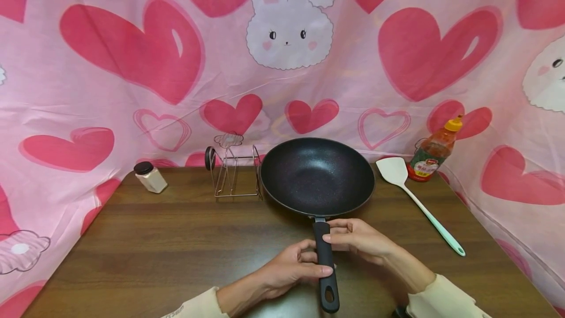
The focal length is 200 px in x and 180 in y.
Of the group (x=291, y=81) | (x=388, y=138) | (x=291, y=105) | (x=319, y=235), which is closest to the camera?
(x=319, y=235)

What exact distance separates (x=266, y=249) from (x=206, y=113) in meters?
0.400

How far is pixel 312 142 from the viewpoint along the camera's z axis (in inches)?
27.40

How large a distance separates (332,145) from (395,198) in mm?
251

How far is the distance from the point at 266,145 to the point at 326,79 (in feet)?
0.946

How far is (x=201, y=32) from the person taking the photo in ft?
1.253

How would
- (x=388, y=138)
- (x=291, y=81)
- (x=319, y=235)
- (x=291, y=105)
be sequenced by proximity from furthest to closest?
1. (x=388, y=138)
2. (x=291, y=105)
3. (x=291, y=81)
4. (x=319, y=235)

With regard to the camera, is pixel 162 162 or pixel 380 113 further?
pixel 162 162

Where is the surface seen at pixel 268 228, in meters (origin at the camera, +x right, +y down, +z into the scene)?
(-0.038, 0.198, 0.518)

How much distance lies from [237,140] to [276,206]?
25.5 cm

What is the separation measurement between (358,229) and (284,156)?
1.199 ft

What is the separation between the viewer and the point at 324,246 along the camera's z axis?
0.390 m

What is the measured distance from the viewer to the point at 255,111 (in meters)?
0.560

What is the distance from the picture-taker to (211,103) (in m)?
0.504

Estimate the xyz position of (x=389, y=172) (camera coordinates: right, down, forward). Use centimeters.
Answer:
(32.8, 5.0, 63.3)

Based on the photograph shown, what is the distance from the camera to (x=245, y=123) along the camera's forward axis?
58.9 centimetres

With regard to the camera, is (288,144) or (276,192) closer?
(276,192)

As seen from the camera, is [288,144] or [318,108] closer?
[318,108]

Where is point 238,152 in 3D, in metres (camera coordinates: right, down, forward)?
(-0.147, -0.019, 0.678)

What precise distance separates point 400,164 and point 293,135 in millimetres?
352

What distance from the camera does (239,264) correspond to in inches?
17.66

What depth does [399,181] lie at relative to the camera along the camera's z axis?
2.034 feet

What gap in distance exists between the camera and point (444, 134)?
53.0 cm
